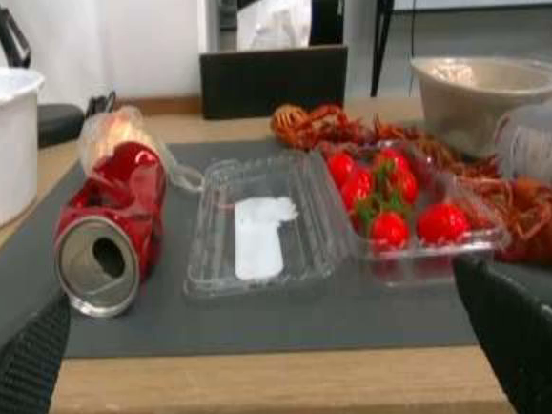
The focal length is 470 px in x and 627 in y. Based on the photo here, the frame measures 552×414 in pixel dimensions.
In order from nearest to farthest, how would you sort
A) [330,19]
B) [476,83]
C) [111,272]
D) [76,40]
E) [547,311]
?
[547,311]
[111,272]
[476,83]
[76,40]
[330,19]

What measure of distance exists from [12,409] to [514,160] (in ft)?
1.466

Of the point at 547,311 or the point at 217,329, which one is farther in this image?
the point at 217,329

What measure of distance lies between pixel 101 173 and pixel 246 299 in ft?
0.451

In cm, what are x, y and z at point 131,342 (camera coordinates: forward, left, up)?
(26.5, 8.5, -6.0)

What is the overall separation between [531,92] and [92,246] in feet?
1.374

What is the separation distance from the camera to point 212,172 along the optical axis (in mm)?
481

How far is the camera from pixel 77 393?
22.9cm

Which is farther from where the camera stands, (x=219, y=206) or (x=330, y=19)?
(x=330, y=19)

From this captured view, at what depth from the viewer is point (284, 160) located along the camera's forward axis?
0.486m

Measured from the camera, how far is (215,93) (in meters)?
0.749

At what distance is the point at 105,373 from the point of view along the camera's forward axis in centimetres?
24.2

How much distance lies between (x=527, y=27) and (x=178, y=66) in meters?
2.809

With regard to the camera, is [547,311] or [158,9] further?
[158,9]

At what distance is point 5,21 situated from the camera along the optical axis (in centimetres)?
67.8

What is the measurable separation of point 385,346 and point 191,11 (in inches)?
25.17

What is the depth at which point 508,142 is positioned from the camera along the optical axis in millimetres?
447

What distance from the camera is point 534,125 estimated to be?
1.397ft

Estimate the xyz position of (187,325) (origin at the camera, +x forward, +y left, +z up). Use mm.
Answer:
(280, 55, -55)

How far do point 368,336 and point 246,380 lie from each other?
0.250ft

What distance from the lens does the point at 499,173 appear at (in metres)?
0.448

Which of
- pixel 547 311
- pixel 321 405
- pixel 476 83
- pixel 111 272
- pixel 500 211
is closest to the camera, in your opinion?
pixel 547 311

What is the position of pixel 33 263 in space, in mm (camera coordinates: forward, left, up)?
(349, 192, -33)
